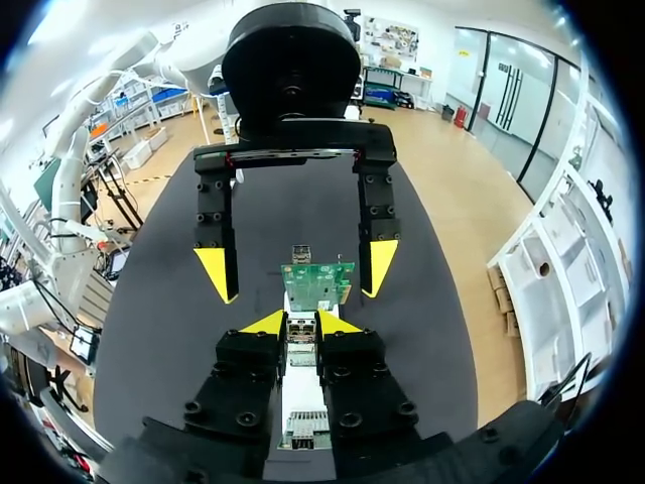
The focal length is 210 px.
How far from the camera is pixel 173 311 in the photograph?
291mm

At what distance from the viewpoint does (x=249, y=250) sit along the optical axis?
37.1cm

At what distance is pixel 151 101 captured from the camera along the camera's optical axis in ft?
8.509

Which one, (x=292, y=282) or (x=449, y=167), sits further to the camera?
(x=449, y=167)

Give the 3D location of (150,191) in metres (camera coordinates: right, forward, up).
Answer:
(-1.696, 1.786, 0.476)

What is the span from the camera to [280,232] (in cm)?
39.8

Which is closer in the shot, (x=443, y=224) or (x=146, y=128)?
(x=443, y=224)

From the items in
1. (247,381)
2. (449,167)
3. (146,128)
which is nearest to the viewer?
(247,381)

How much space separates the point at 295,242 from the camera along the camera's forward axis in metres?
0.382

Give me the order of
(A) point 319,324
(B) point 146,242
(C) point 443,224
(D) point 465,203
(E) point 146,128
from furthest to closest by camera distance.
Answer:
(E) point 146,128, (D) point 465,203, (C) point 443,224, (B) point 146,242, (A) point 319,324

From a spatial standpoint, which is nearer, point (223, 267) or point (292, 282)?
point (223, 267)

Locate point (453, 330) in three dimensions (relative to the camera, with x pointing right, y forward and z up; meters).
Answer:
(0.232, 0.261, -0.153)

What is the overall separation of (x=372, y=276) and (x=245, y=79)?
0.129 metres

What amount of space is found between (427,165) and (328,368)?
7.741ft

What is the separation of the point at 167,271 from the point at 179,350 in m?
0.157

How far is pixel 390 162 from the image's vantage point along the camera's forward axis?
0.124m

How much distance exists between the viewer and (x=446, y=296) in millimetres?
300

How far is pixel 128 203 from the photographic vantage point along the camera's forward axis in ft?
3.782

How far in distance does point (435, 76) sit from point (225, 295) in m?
5.153

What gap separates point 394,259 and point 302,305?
192 mm

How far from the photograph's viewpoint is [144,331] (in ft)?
0.855

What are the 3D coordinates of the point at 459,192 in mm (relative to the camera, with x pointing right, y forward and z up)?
(1443, 1657, 419)

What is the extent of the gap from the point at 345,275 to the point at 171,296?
0.999ft
